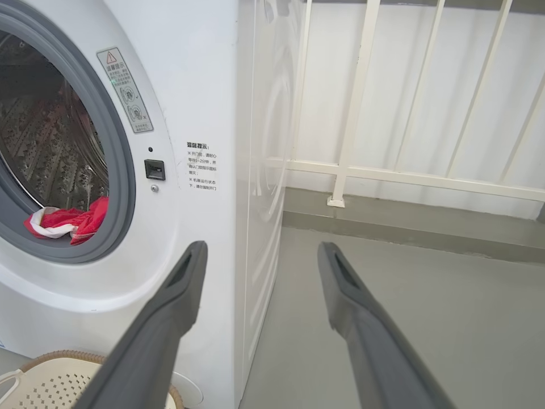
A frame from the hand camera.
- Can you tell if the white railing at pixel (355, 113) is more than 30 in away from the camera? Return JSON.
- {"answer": true}
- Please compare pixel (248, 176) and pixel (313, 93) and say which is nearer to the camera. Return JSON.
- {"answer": "pixel (248, 176)"}
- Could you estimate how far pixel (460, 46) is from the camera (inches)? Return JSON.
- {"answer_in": 42.0}
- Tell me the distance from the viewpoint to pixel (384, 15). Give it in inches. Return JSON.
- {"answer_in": 42.7}
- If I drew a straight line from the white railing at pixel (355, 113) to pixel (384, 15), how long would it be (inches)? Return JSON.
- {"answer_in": 14.1}
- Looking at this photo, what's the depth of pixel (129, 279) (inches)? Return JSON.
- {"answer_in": 15.2}
